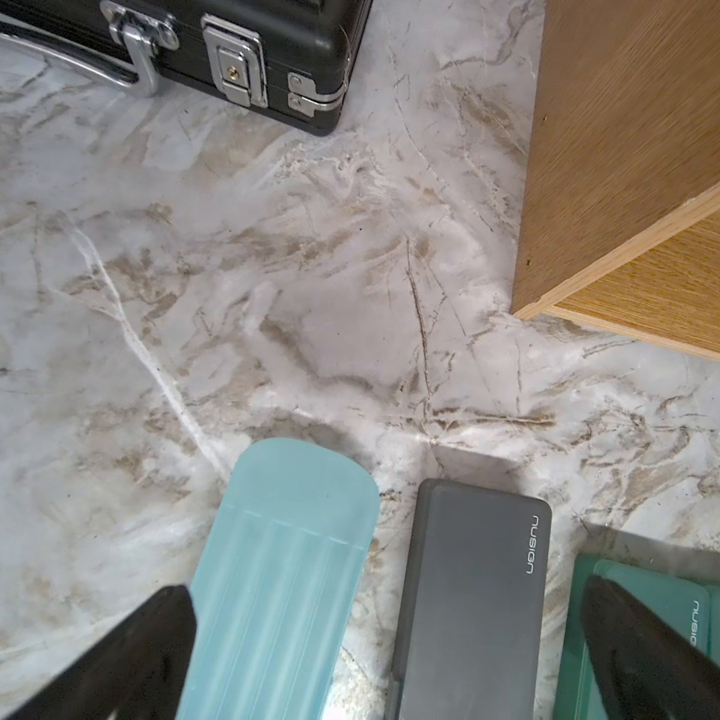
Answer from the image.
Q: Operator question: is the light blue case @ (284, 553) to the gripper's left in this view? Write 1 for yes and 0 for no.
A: 1
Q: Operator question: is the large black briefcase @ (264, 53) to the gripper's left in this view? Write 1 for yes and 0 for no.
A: 1
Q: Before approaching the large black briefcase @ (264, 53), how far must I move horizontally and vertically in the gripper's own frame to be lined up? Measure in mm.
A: 60 to the left; 129 up
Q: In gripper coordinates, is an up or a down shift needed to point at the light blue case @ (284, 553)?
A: down
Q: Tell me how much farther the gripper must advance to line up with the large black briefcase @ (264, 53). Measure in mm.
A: 178
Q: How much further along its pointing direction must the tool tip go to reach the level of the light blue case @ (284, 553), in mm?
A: 74
